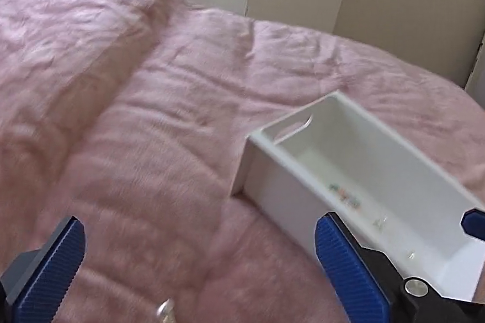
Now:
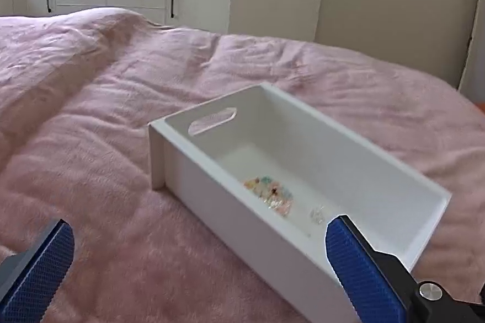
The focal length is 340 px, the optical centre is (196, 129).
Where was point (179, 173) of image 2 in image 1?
[267, 183]
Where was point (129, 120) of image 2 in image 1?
[194, 117]
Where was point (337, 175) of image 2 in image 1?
[400, 189]
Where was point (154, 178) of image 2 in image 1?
[235, 185]
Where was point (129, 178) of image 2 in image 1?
[207, 186]
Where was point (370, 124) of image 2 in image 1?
[410, 133]
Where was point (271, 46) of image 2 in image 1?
[308, 39]
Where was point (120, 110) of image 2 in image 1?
[182, 105]
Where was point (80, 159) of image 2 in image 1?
[155, 163]
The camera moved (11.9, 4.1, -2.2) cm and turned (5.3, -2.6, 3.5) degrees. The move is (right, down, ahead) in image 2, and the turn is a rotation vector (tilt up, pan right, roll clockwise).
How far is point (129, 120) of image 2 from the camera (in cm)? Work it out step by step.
Match in image 1: (194, 117)
Lens distortion: small
Without the rotation = (194, 117) rotated by (-5.3, 2.6, -3.5) degrees = (210, 148)
Disparity in x = 210 − 129 = 81 px
Pixels from centre = 210 − 196 = 14 px
Depth = (focal length × move right − pixels from centre × move ahead) ÷ disparity = (340 × 11.9 − 14 × (-2.2)) ÷ 81 = (4046 − (-30.8)) ÷ 81 = 4076.8 ÷ 81 = 50.3 cm
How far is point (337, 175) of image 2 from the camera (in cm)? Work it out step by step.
Match in image 1: (400, 189)
Lens distortion: too large to triangulate
Estimated depth ≈ 38.8 cm
